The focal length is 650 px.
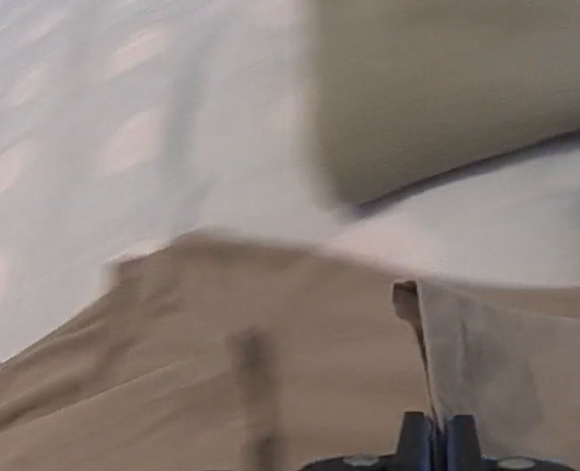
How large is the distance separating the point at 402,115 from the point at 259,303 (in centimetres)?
12.5

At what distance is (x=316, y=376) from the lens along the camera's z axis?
310mm

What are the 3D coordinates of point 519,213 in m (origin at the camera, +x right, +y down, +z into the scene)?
(0.116, -0.012, 0.319)

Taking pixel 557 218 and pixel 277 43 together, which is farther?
pixel 277 43

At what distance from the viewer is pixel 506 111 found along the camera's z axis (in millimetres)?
323

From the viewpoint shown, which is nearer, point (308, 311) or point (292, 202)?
point (308, 311)

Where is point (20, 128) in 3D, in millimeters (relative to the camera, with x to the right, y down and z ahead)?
(-290, -112, 651)

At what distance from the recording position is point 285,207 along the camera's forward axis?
39.8 centimetres

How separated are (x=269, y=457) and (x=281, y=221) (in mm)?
147

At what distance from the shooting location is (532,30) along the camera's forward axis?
32.5 cm

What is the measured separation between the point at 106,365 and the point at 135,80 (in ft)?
0.973

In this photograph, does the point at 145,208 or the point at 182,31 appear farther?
the point at 182,31

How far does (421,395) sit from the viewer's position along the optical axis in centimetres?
27.8

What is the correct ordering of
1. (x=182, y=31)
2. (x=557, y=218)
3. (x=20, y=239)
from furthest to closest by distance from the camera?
1. (x=182, y=31)
2. (x=20, y=239)
3. (x=557, y=218)

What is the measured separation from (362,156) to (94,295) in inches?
8.27

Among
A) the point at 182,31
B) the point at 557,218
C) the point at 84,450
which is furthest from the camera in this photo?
the point at 182,31

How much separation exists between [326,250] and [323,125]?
0.070 meters

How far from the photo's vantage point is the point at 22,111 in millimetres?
673

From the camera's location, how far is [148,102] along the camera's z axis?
0.548 m

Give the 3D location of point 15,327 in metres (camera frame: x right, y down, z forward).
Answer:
(-0.210, 0.064, 0.461)

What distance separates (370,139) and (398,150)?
0.016 meters

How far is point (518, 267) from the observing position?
30.1 cm

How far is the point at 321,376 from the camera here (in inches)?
12.17
